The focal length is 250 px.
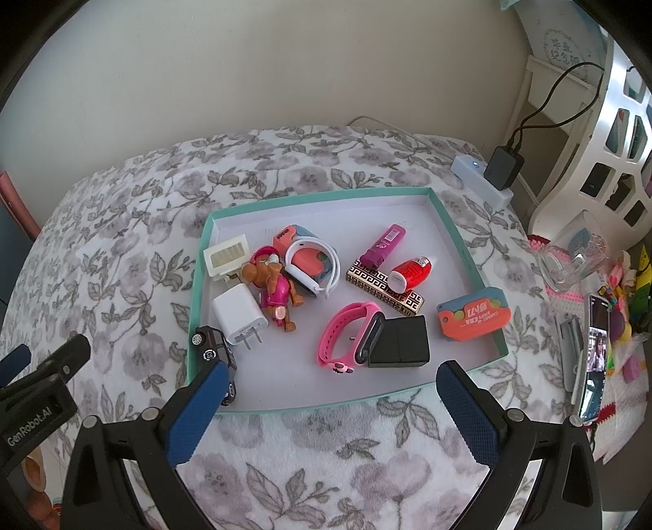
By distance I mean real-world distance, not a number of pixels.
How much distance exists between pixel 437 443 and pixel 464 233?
10.12 inches

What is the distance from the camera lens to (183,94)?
374 mm

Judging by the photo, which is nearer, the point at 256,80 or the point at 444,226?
the point at 444,226

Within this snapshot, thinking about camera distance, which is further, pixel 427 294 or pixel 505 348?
pixel 427 294

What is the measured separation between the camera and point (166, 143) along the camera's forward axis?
1.544 feet

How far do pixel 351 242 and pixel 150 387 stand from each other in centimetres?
28.0

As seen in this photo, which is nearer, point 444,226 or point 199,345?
point 199,345

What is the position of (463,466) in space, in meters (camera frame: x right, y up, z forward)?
(0.124, -0.166, 0.164)

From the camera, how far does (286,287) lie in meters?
0.219

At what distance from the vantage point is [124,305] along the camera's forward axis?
0.249 m

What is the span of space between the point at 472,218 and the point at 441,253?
0.327 feet

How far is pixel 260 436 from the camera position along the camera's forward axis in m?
0.186

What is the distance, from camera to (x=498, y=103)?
35.3 cm

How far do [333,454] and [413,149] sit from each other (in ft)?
1.586

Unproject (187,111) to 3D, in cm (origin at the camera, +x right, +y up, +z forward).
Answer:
(-33.9, 41.6, 41.2)

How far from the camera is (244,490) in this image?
0.158m

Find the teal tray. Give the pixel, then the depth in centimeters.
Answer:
(326, 196), 29.1 centimeters

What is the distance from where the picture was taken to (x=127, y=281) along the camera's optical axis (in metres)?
0.267
